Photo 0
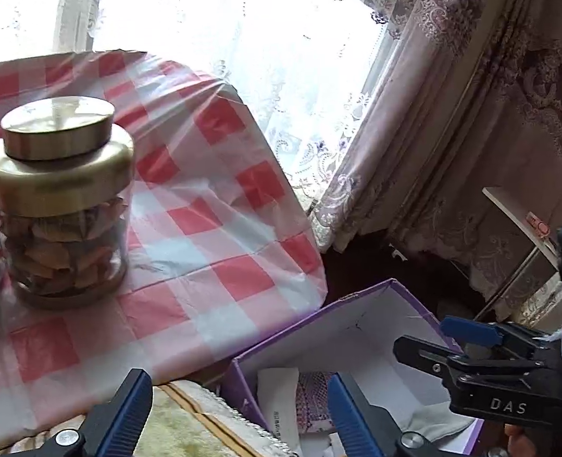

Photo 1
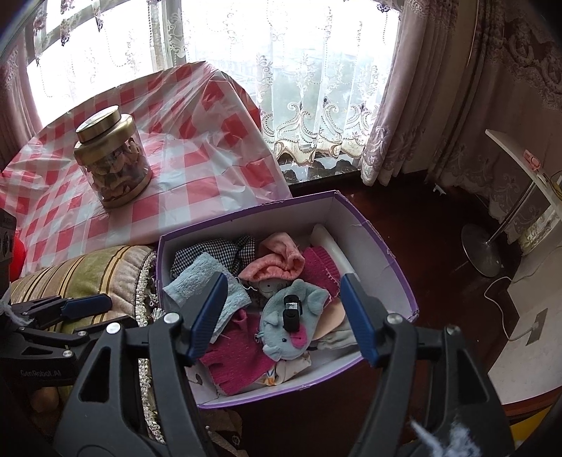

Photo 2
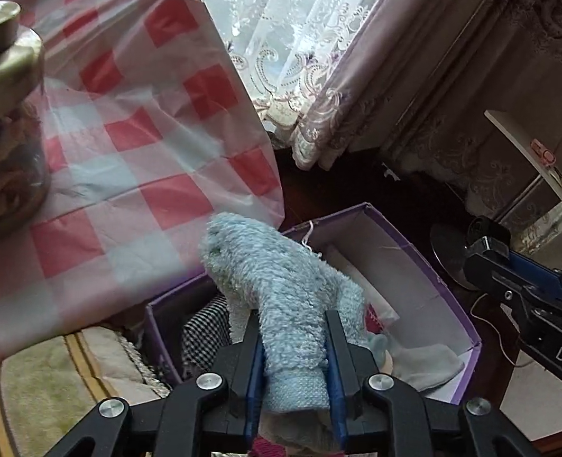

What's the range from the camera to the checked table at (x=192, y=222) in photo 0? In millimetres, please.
Estimated at 407 mm.
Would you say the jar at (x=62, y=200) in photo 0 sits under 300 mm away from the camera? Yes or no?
Yes.
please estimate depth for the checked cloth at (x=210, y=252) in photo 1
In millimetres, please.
Somewhere near 302 mm.
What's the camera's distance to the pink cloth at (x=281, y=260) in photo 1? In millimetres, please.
Approximately 330 mm.
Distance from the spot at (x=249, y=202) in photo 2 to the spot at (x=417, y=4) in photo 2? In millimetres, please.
Just about 920 mm.
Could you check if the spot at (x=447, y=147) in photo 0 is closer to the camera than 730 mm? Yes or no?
No.
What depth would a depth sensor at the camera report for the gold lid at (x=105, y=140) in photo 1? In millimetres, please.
Approximately 243 mm.
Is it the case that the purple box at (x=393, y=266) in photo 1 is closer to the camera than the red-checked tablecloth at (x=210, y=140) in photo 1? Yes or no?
Yes.
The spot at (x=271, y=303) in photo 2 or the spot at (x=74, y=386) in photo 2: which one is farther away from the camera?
The spot at (x=74, y=386) in photo 2 is deeper.
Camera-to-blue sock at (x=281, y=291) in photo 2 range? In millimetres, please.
106 mm, roughly.
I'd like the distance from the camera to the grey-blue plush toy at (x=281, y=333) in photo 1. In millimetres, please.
Around 252 mm.
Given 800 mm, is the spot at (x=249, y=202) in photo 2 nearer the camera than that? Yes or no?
Yes.
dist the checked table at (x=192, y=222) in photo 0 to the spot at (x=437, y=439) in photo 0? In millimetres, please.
Estimated: 446 mm.
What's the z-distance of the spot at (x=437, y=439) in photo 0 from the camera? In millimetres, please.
Somewhere near 330 mm.
